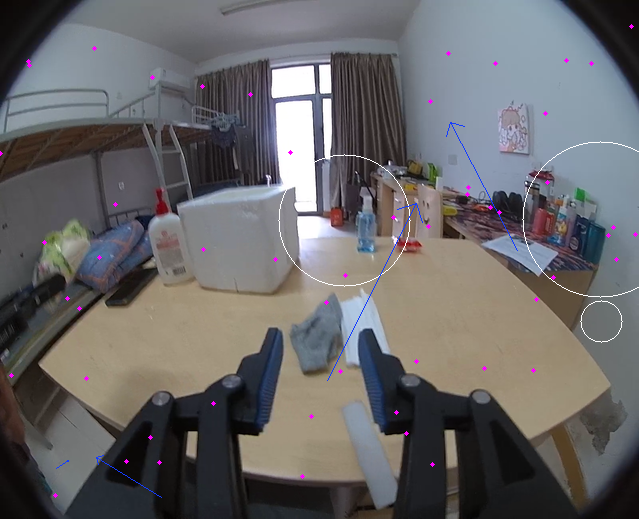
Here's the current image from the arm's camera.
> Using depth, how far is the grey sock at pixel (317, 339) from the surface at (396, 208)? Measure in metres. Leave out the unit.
1.86
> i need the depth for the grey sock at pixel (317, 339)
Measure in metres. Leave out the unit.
0.27
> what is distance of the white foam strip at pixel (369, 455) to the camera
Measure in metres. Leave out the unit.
0.16
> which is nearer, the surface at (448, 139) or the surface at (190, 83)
surface at (448, 139)
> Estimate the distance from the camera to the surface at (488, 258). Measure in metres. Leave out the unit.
0.52
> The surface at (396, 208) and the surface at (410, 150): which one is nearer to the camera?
surface at (396, 208)
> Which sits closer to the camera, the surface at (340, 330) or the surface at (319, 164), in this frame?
surface at (340, 330)
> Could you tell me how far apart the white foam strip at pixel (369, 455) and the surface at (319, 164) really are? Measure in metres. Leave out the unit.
3.91
